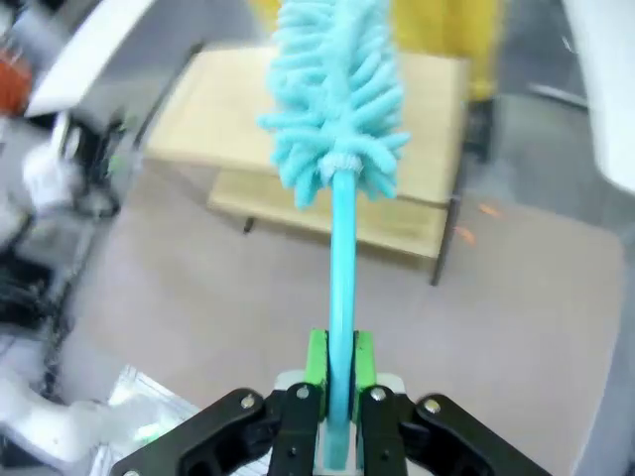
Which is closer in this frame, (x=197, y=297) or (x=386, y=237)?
(x=386, y=237)

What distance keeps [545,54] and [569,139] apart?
0.525 meters

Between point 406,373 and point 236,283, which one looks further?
point 236,283

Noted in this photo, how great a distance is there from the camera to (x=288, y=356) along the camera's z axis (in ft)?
2.243

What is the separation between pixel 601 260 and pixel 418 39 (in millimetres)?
531

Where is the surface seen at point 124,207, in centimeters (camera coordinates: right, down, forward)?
(-56.6, -12.5, 100.8)

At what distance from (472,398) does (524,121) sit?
134.2cm

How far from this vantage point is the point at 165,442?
80 mm

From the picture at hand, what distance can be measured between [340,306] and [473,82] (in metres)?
0.769

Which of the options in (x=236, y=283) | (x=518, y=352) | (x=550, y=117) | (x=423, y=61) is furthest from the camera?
(x=550, y=117)

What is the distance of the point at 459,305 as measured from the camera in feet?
1.929

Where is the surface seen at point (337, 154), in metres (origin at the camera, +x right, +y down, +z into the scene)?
(0.011, -0.038, 0.142)

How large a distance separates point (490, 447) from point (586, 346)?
1.951 ft

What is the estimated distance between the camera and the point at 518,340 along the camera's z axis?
530mm

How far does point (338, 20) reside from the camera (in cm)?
14.8

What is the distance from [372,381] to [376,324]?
0.541m

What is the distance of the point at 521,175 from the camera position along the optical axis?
1304mm

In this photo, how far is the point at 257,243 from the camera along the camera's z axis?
782 millimetres

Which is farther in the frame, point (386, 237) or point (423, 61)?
point (386, 237)

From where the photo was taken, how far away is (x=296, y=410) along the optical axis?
3.70 inches

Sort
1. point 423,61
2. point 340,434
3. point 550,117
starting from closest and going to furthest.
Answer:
point 340,434
point 423,61
point 550,117

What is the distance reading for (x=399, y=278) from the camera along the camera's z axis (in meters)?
0.644

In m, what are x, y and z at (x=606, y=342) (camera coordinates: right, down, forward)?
(0.511, 0.162, 0.458)
